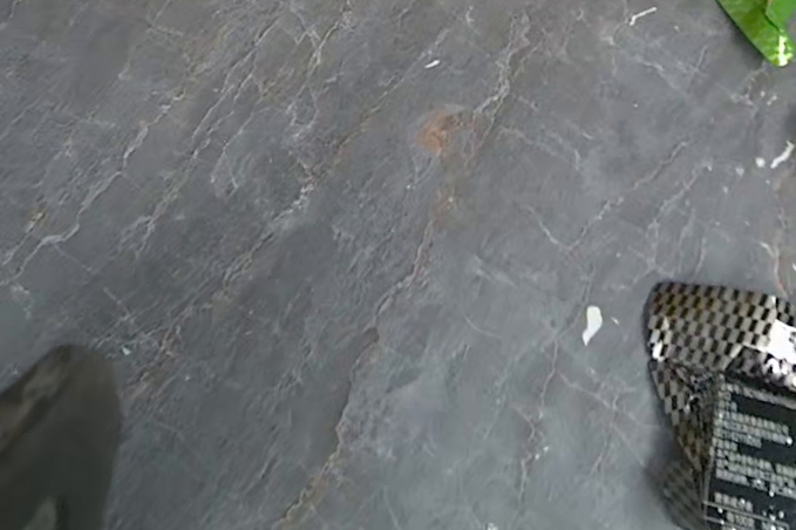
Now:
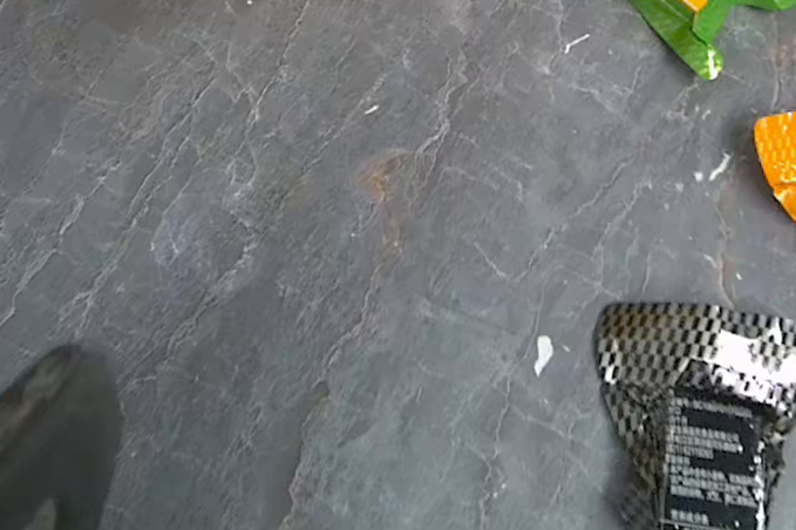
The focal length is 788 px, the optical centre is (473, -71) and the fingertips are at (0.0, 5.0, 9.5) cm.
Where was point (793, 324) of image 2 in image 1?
out of view
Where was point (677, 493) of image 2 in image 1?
[722, 477]
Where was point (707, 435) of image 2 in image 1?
[756, 424]
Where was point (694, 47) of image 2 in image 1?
[765, 31]
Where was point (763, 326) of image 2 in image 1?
out of view
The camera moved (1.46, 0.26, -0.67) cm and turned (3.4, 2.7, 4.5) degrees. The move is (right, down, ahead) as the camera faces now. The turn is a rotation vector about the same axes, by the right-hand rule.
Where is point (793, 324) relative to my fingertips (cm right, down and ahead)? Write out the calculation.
Match in image 1: out of view, so can't triangulate
Estimated depth ≈ 27.1 cm
Right of the camera ≈ 11.0 cm
Down from the camera ≈ 12.7 cm
From the fingertips = (right, down, depth) - fingertips = (11.0, 12.7, 27.1) - (0.0, 5.0, 9.5) = (11.0, 7.7, 17.6) cm
Between the fingers? no
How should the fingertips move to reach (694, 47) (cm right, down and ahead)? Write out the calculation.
Match in image 1: (765, 31)
Lens distortion: small
Without the rotation = (765, 31) rotated by (-3.4, -2.7, -4.5) degrees = (735, 55)
Shift in x = 735 - 694 = 41 px
Pixels from centre = 735 - 473 = 262 px
Depth = (focal length × move right - pixels from centre × move ahead) / shift = (788 × 1.46 - 262 × (-0.67)) / 41 = (1150.48 - (-175.54)) / 41 = 1326.02 / 41 = 32.3 cm
Right of the camera ≈ 9.1 cm
Down from the camera ≈ 4.6 cm
From the fingertips = (right, down, depth) - fingertips = (9.1, 4.6, 32.3) - (0.0, 5.0, 9.5) = (9.1, -0.4, 22.8) cm
Between the fingers? no
